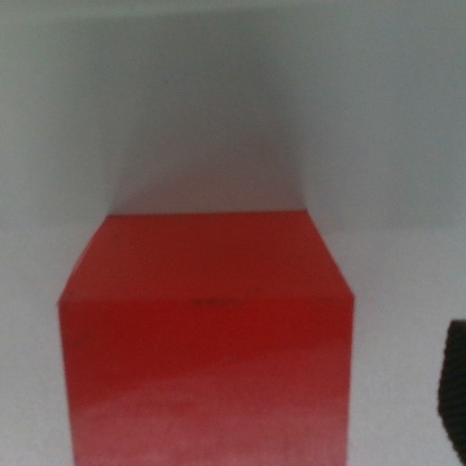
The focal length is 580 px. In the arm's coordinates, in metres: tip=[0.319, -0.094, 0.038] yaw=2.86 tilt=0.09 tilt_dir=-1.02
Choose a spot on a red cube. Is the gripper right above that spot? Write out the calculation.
Red cube: at (205, 322)
Where the gripper would land: (209, 376)
Gap right in the image ≈ -0.001 m
Gap up in the image ≈ 0.017 m
Image right, in the arm's axes = (cos(yaw), sin(yaw)) = (cos(2.86), sin(2.86)) = (-0.961, 0.278)
Image up, in the arm's axes = (-sin(yaw), cos(yaw)) = (-0.278, -0.961)
Move = gap right × image right + gap up × image up = -0.001 × (-0.961, 0.278) + 0.017 × (-0.278, -0.961) = (-0.004, -0.017) m
New position = tip + move = (0.319, -0.094) + (-0.004, -0.017) = (0.315, -0.111) m
Distance to move = √((-0.004)² + (-0.017)²) = 0.017 m
Lined up (within 0.02 m)? 0.017 < 0.02, so yes
